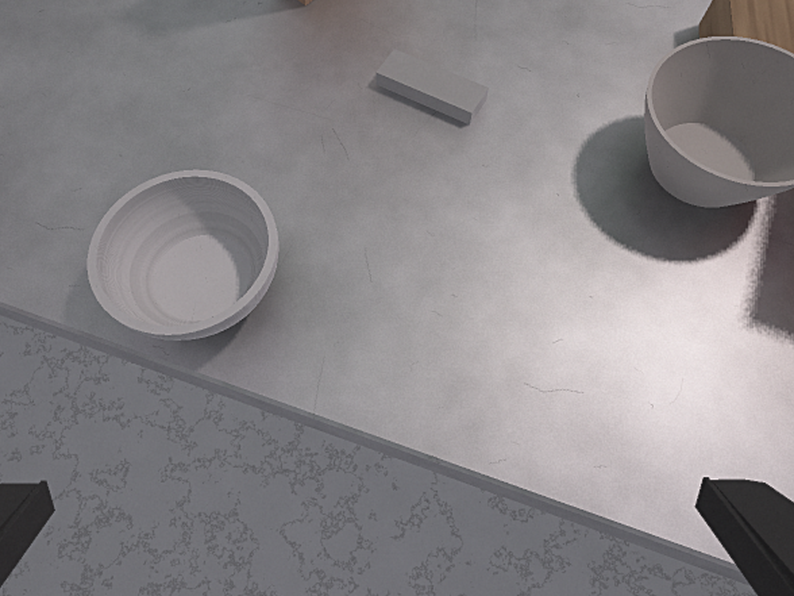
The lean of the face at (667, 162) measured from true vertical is 21 deg.
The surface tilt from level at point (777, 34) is 0 deg.
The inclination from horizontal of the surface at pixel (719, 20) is 90 deg.
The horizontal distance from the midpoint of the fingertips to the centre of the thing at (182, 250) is 157 mm.
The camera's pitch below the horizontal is 65 deg.
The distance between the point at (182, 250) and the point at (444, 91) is 175 mm.
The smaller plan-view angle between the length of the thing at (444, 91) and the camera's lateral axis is 30 deg.
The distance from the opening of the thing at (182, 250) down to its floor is 30 mm.
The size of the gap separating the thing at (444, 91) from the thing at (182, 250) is 120 mm.
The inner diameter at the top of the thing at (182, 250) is 79 mm.
